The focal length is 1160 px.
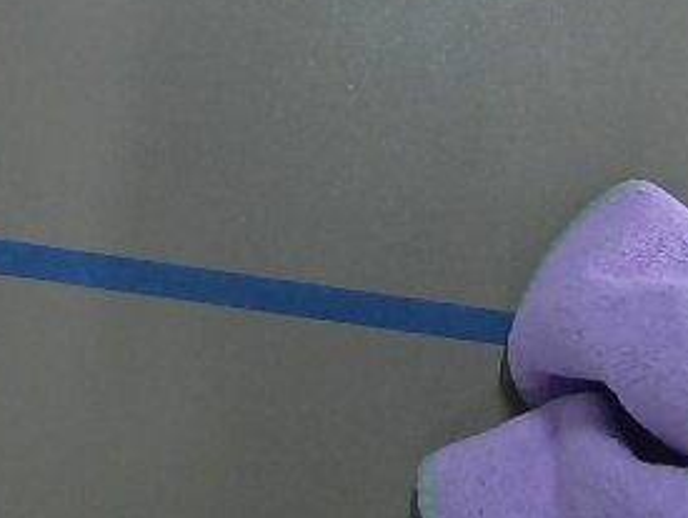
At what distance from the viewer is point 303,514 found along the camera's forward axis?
0.33 metres

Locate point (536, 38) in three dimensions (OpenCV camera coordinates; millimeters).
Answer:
(59, -68, 352)

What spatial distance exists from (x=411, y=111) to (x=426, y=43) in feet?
0.07

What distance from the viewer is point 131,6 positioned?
353 mm

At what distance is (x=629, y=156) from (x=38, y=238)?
0.17 m

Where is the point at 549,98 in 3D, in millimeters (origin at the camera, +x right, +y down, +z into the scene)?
(63, -49, 348)

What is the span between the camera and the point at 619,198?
1.075 feet

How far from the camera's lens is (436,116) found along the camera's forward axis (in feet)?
1.14

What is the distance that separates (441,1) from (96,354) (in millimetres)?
147

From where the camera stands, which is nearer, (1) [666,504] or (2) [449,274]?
(1) [666,504]

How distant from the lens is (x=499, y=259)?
0.34m

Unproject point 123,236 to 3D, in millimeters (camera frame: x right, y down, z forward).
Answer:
(-63, -7, 341)

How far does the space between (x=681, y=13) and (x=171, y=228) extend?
170 mm

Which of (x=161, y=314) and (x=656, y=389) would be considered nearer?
(x=656, y=389)

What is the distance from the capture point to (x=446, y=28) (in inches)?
13.87

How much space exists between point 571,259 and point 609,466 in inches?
2.51

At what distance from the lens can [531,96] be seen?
348 mm

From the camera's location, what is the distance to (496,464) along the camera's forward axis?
0.31m

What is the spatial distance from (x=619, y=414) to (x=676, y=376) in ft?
0.12

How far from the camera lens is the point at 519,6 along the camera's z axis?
0.35 m
